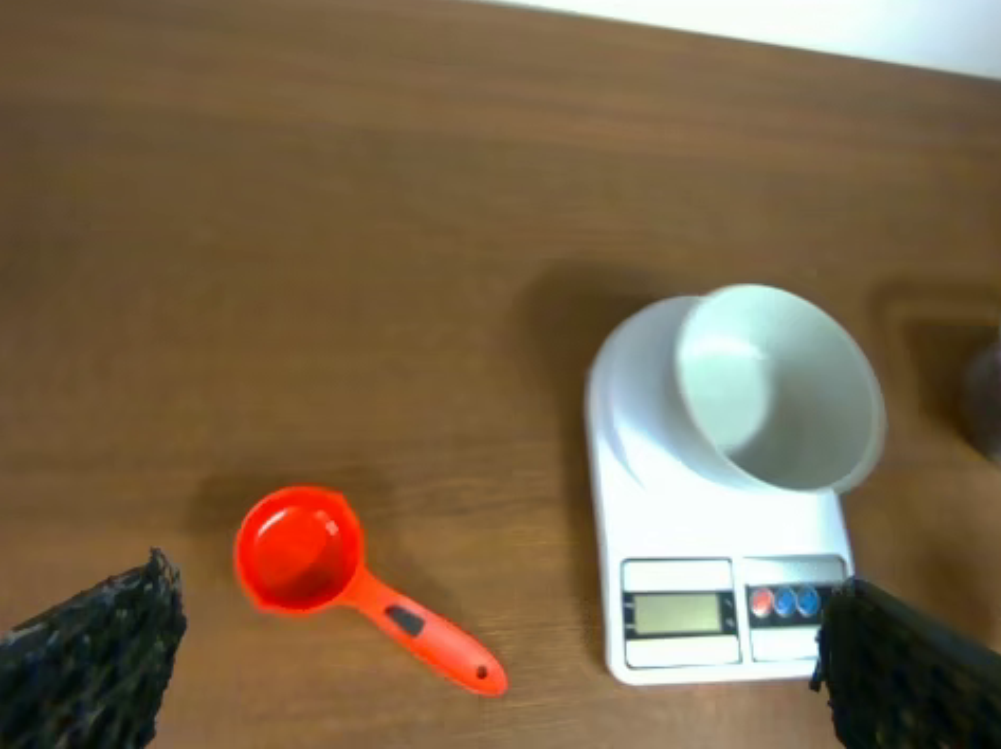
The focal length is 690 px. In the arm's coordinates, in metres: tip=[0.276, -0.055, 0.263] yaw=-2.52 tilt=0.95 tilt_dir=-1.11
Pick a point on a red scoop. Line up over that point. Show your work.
Red scoop: pixel (303, 572)
Where the gripper would land: (382, 686)
Gap right in the image ≈ -0.044 m
Gap up in the image ≈ 0.051 m
Image right, in the arm's axes = (cos(yaw), sin(yaw)) = (cos(-2.52), sin(-2.52)) = (-0.813, -0.582)
Image up, in the arm's axes = (-sin(yaw), cos(yaw)) = (0.582, -0.813)
Move = gap right · image right + gap up · image up = -0.044 · (-0.813, -0.582) + 0.051 · (0.582, -0.813) = (0.065, -0.016) m
Target = tip + move = (0.276, -0.055) + (0.065, -0.016) = (0.341, -0.071) m
Distance to move = √(0.065² + (-0.016)²) = 0.067 m
Lined up already (within 0.02 m)? 0.067 ≥ 0.02, so no
